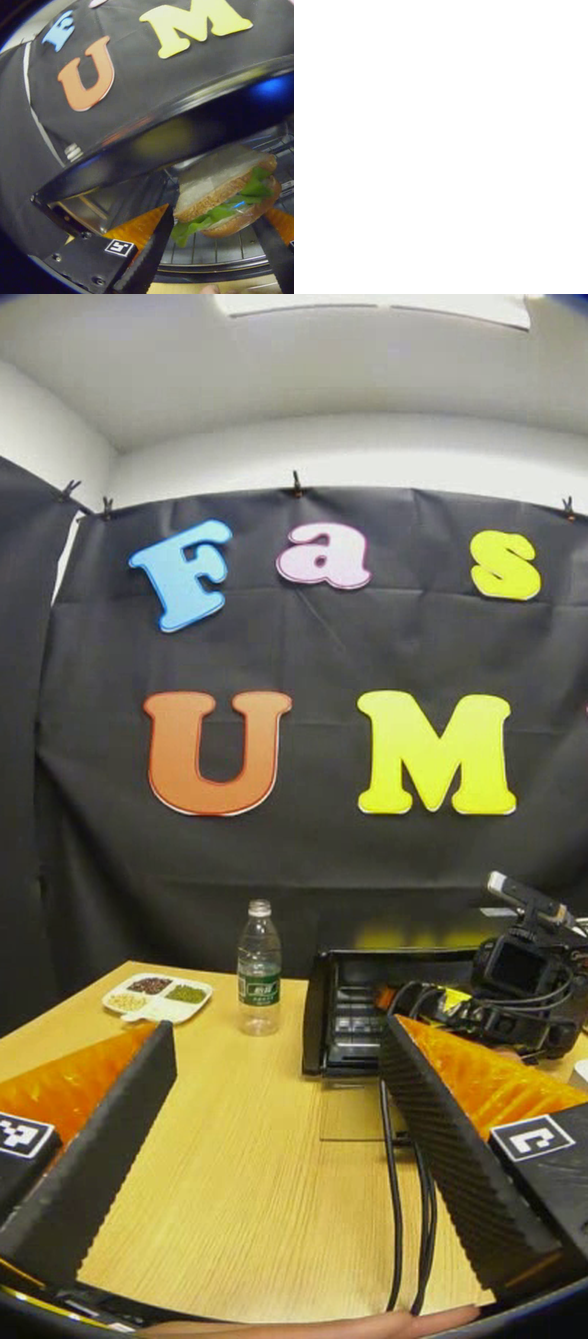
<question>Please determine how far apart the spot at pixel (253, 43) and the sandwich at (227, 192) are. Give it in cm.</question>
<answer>~56 centimeters</answer>
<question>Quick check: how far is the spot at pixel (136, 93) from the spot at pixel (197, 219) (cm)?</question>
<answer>~50 centimeters</answer>
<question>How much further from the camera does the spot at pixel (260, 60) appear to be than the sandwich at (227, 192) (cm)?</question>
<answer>~25 centimeters</answer>
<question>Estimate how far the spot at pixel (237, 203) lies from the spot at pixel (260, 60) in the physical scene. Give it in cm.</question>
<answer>~54 centimeters</answer>
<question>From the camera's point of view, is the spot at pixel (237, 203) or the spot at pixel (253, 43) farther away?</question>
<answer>the spot at pixel (253, 43)</answer>
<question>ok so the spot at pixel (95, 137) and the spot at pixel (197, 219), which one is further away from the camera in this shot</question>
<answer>the spot at pixel (95, 137)</answer>
